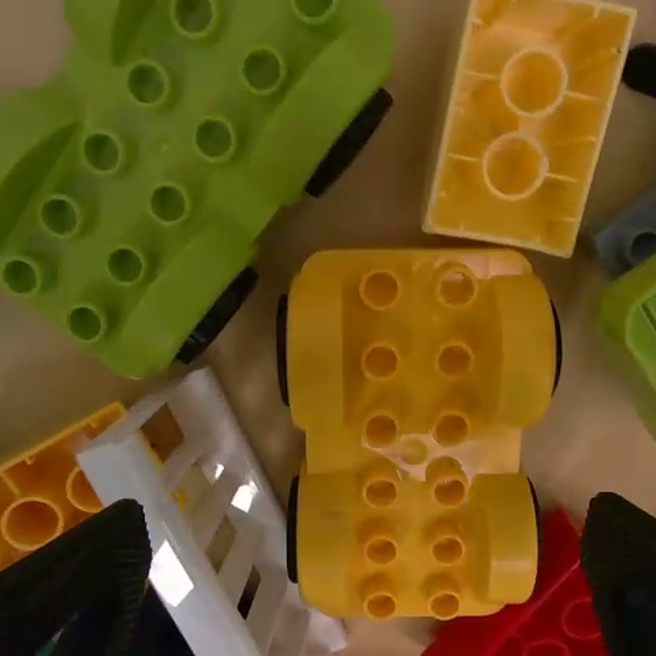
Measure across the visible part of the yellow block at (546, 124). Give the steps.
Actual size ≈ 3.3 cm
Edge pixels: (448, 101), (603, 138)
Size in pixels = √((603 - 448)² + (138 - 101)²) = 159 px
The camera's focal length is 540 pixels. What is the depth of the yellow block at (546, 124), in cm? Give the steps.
Depth = focal length × actual size / size in pixels = 540 × 3.3 / 159 = 11.2 cm
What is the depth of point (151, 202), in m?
0.107
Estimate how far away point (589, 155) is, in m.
0.109
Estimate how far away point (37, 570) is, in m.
0.066
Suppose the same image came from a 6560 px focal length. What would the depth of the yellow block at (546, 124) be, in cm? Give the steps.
Depth = focal length × actual size / size in pixels = 6560 × 3.3 / 159 = 136.2 cm
